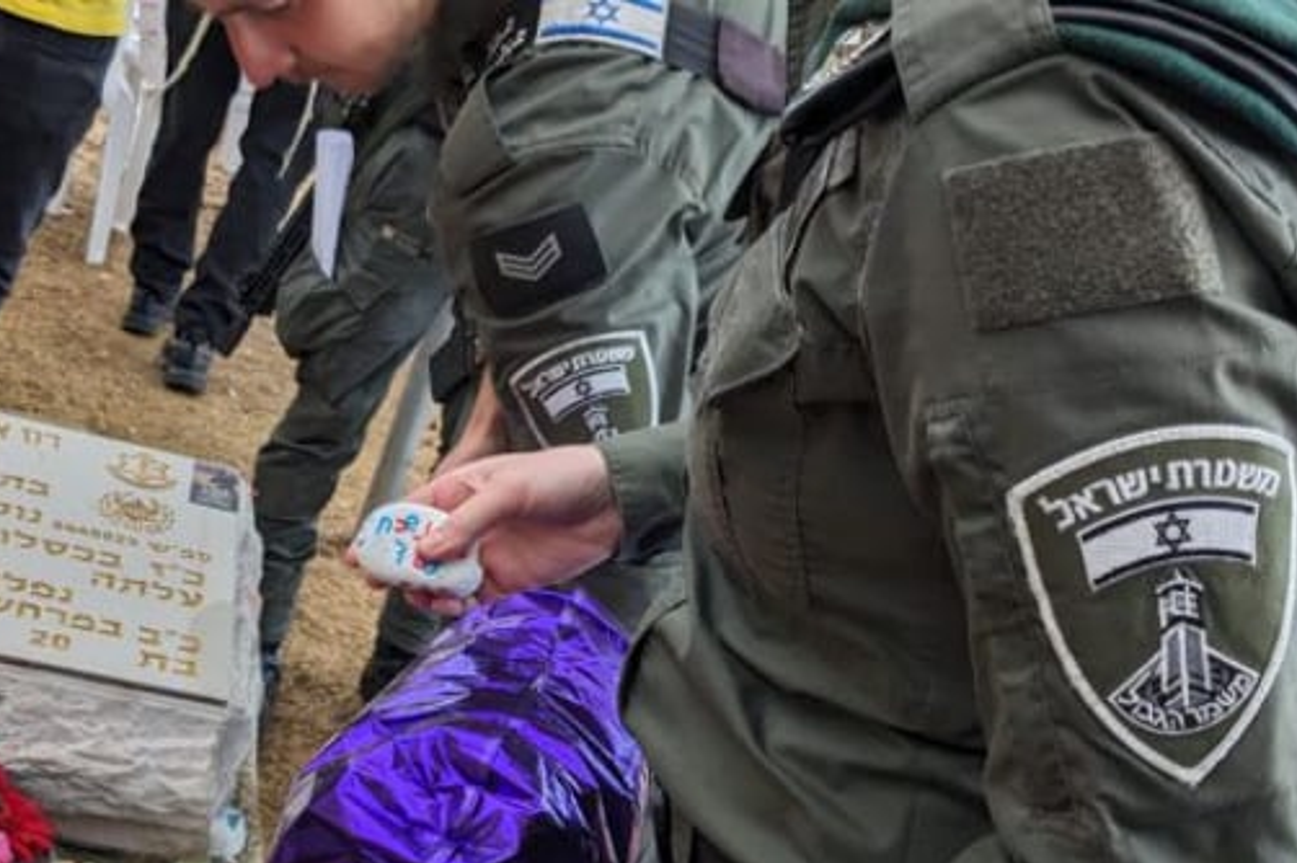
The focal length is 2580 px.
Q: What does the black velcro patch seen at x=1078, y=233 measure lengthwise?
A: About 7.8 cm.
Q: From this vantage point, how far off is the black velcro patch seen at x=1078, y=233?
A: About 79.7 cm.
